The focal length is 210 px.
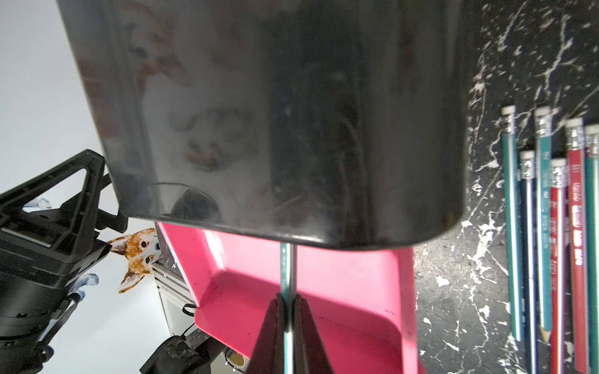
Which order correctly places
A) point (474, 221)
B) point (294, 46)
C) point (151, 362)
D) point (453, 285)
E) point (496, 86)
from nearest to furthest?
point (294, 46) < point (496, 86) < point (474, 221) < point (453, 285) < point (151, 362)

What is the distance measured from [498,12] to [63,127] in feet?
2.301

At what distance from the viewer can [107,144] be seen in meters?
0.115

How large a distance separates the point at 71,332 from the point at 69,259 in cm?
55.9

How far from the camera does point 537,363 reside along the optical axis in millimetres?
185

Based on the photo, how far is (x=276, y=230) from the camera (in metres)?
0.064

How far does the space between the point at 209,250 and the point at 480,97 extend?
25.7 centimetres

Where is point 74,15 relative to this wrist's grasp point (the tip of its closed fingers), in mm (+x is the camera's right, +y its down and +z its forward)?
(-106, -130, 6)

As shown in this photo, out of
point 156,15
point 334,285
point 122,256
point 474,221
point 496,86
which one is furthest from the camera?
point 122,256

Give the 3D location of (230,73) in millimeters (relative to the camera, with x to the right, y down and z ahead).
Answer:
(-18, -32, 61)

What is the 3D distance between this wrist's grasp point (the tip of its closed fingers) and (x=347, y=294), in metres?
0.053

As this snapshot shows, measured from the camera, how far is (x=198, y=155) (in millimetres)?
77

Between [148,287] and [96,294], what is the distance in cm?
12.6

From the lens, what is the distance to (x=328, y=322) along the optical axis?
14.6 centimetres

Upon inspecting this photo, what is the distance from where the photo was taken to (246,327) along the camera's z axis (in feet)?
0.522

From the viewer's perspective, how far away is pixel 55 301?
0.628 ft

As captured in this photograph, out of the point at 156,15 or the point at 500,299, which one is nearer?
the point at 156,15

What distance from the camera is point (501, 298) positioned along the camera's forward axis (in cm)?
19.0

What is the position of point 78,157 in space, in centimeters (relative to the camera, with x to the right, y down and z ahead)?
(-17.0, -2.4, 16.7)

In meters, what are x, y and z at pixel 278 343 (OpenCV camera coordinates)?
(-0.004, 0.045, 0.065)

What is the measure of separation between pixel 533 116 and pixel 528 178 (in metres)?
0.042

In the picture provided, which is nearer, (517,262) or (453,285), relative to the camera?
(517,262)

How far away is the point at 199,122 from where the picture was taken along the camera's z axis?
2.88 inches

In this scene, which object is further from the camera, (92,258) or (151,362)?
(151,362)

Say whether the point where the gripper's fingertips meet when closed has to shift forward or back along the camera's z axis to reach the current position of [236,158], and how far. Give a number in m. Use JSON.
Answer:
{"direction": "back", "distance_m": 0.028}

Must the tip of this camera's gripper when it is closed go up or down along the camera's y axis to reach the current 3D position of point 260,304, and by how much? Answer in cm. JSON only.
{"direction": "down", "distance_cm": 3.8}

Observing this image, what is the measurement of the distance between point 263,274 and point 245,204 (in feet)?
0.383
